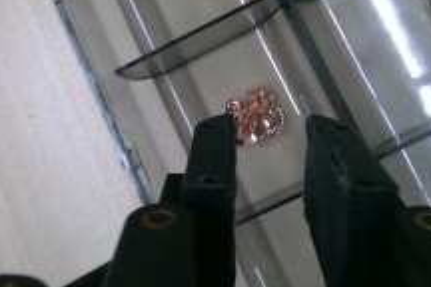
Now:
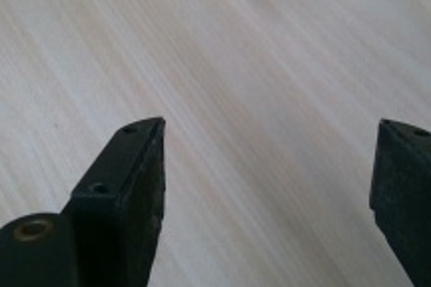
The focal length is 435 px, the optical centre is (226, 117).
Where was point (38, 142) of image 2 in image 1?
out of view
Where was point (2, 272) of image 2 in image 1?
on the gripper
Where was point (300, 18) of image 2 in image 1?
out of view
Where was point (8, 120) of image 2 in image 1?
out of view
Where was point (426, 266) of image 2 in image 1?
on the gripper
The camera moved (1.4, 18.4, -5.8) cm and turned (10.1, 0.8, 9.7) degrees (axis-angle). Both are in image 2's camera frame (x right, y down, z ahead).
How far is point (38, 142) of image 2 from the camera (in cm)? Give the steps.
Match in image 1: out of view, so can't triangulate
Depth ≈ 18.8 cm
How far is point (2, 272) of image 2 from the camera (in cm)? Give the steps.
Match in image 1: it moves with the camera, so can't triangulate
Depth ≈ 5.8 cm
